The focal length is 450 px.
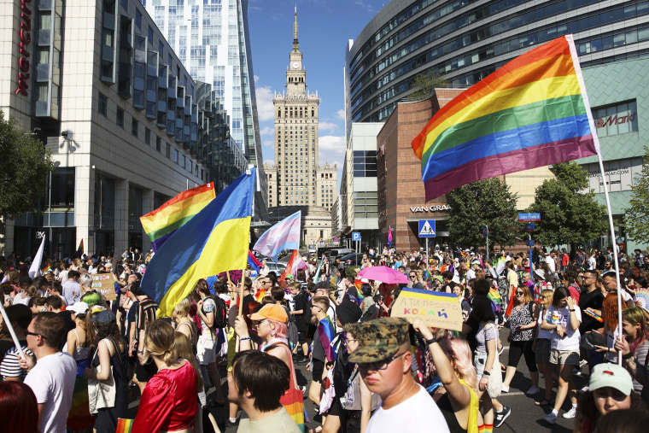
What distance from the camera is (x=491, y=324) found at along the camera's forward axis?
5523 millimetres

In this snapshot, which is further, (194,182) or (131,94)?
(194,182)

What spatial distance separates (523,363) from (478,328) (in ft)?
15.7

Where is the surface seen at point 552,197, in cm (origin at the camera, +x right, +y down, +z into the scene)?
(1766, -145, 3447)

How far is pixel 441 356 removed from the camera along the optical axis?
3148 mm

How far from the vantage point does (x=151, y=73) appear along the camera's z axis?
40.1m

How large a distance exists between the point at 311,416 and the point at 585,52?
54687 millimetres

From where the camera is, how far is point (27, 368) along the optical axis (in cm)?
406

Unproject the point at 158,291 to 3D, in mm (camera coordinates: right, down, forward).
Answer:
(-1956, 885, 5250)

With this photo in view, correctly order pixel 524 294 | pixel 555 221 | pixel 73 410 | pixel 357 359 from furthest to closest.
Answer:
pixel 555 221 → pixel 524 294 → pixel 73 410 → pixel 357 359

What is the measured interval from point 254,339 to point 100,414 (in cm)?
234

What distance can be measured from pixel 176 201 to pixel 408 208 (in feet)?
126

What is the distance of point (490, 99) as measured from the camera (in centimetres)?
596

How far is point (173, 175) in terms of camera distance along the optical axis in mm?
50312

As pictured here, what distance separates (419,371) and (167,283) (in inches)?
124

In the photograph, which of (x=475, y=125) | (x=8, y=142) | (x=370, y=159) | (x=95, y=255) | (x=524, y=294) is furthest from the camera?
(x=370, y=159)

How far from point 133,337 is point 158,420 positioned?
387cm

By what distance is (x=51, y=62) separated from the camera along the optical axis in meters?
29.0

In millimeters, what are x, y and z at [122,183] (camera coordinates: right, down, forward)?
(-16618, -2740, 36688)

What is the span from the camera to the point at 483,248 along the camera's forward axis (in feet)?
109

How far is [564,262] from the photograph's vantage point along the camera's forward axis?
942 inches

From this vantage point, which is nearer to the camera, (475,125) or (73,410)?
(73,410)

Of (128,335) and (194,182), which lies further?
(194,182)
